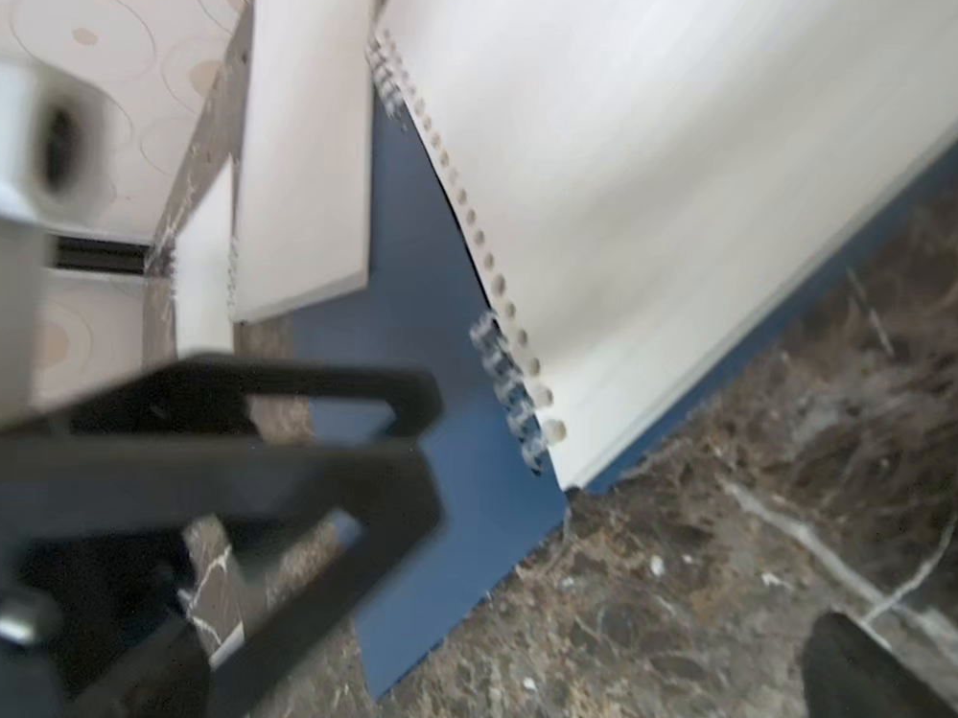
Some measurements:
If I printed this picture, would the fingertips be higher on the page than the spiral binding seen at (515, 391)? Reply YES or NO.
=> NO
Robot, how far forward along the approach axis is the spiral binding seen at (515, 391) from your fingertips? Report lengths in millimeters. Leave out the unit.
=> 97
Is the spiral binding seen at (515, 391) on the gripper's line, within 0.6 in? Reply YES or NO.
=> NO
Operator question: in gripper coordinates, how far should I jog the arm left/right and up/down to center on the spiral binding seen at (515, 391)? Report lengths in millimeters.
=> right by 2, down by 25
